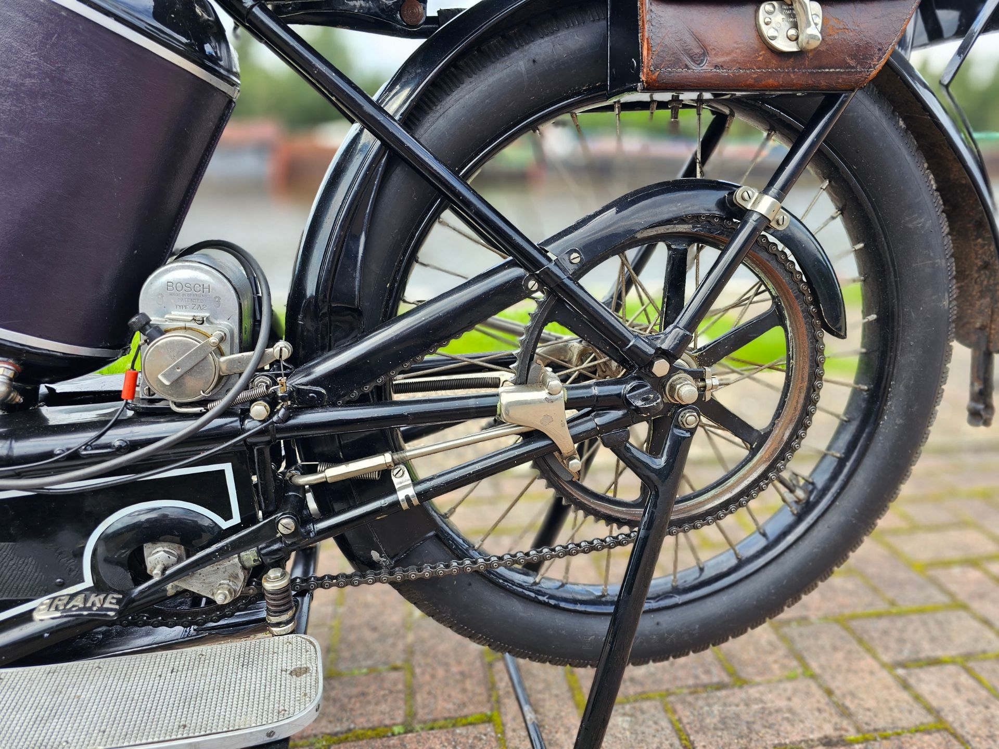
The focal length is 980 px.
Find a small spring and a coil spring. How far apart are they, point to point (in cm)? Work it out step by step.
Small spring: at (446, 384), depth ≈ 105.0 cm
Coil spring: at (245, 397), depth ≈ 89.7 cm
Difference across the image ≈ 17.6 cm
Depth difference = 105.0 - 89.7 = 15.3 cm
Distance = √(difference across the image² + depth difference²) = √(17.6² + 15.3²) = 23.3 cm
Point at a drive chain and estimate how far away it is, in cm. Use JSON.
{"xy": [382, 578], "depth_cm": 96.1}
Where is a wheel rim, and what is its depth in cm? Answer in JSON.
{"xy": [834, 437], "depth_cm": 110.3}
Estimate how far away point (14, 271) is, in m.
0.86
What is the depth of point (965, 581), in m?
1.43
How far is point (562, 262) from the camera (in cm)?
90.7
